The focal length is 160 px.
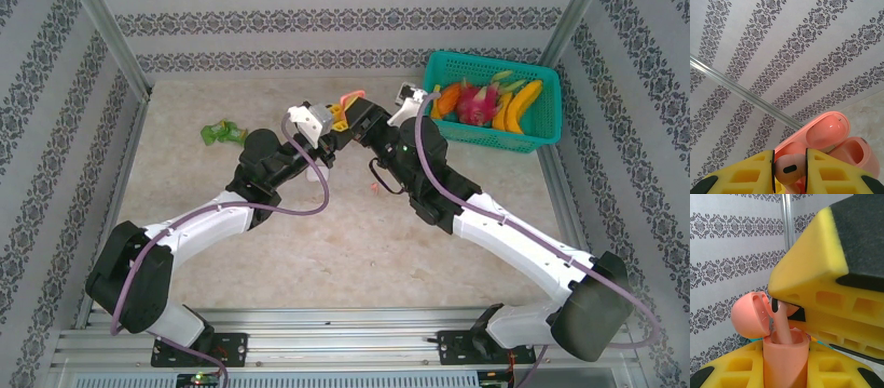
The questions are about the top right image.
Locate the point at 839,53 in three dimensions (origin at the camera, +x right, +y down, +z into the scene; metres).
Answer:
(0.169, -0.140, 0.514)

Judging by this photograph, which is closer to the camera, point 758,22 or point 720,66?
point 758,22

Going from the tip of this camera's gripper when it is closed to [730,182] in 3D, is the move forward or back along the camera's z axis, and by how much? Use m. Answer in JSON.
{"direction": "back", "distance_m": 0.033}

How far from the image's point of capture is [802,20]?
0.47m

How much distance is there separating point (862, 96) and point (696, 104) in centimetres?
68.8

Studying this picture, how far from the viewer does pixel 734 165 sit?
7.2 centimetres

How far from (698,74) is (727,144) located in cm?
34.9

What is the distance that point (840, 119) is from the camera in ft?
0.32

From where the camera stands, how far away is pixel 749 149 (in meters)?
0.73

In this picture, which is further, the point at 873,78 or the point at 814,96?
the point at 814,96

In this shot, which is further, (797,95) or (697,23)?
(797,95)

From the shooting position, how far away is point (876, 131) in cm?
49.1

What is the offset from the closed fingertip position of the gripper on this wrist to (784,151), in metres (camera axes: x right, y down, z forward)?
(-0.004, -0.001, 0.009)

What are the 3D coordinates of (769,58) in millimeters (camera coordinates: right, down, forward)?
(-66, -149, 618)

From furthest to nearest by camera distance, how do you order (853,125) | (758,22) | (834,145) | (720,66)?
(720,66) → (853,125) → (758,22) → (834,145)

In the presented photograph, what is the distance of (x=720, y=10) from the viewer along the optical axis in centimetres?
52.6

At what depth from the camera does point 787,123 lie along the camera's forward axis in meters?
0.89

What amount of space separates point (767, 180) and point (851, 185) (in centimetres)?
3.1

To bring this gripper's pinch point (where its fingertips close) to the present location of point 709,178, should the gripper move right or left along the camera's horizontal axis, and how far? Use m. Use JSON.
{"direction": "left", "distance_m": 0.033}

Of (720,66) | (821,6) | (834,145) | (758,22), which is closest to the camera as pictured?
(834,145)

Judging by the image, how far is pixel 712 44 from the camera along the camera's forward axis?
25.71 inches

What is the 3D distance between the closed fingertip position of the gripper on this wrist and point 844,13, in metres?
0.44

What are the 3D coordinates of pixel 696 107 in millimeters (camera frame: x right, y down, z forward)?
(-386, 44, 681)

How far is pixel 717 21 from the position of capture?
564 mm

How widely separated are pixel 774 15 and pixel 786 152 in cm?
47.8

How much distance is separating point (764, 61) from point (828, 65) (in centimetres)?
25.1

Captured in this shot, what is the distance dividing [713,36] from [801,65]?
36.0 centimetres
